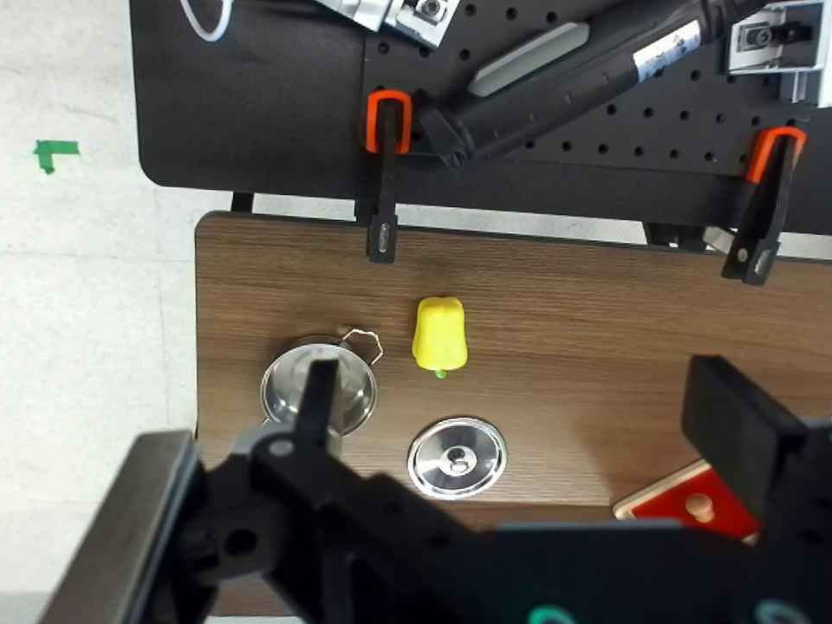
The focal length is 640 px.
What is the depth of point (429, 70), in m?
0.467
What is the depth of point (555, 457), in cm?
67.4
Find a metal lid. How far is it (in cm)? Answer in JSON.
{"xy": [457, 458], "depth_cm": 65.9}
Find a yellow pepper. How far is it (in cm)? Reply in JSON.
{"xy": [441, 335], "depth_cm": 55.3}
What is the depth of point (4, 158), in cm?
120.1
